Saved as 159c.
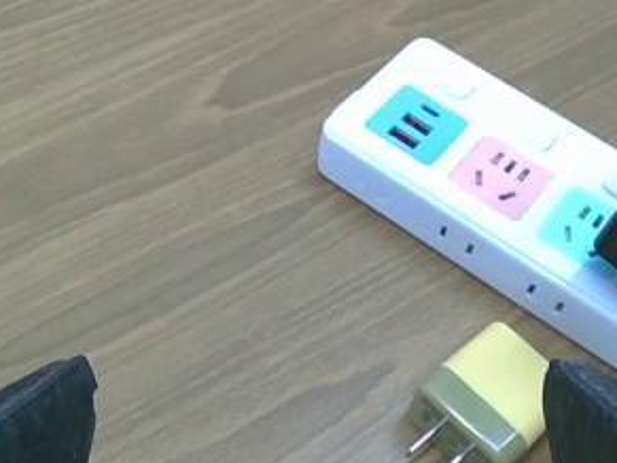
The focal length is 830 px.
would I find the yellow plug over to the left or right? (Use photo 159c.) right
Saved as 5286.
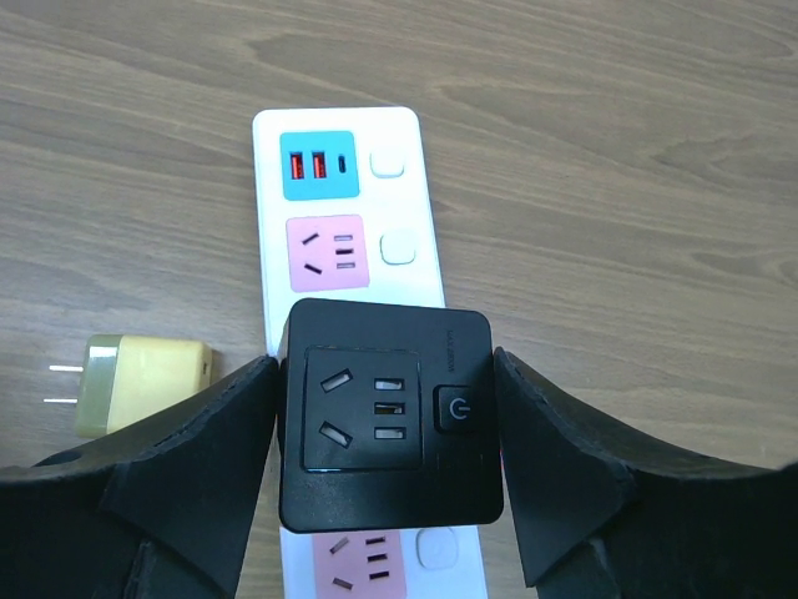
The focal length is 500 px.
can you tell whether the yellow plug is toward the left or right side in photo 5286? left
